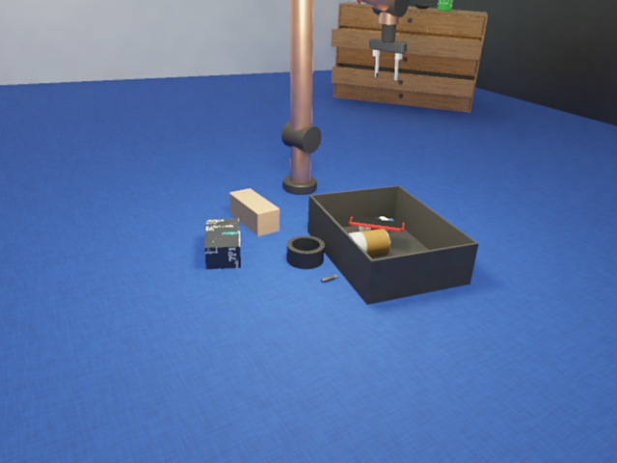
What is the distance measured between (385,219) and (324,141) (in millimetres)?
946

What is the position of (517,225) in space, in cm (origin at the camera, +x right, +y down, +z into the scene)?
(67.9, -2.0, 166.9)

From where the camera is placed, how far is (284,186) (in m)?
1.830

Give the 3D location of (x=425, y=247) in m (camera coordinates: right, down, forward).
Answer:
(0.340, 0.046, 1.499)

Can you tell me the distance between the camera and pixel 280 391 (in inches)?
38.29

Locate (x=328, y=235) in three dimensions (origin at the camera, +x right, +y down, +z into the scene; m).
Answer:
(0.054, 0.012, 1.409)

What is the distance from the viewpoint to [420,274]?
1.253 m

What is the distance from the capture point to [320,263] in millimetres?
1385

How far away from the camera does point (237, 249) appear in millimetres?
1336

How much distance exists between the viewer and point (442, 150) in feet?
7.721

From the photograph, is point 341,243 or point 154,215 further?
point 154,215

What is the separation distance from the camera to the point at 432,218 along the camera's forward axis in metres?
1.449

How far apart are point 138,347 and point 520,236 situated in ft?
3.773

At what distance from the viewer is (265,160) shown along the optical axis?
2.124m

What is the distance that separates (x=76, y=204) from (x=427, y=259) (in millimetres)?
1113

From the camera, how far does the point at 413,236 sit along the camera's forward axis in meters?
1.557

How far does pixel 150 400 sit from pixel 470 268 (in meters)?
0.810

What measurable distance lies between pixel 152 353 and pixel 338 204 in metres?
0.717

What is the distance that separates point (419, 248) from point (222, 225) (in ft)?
1.847
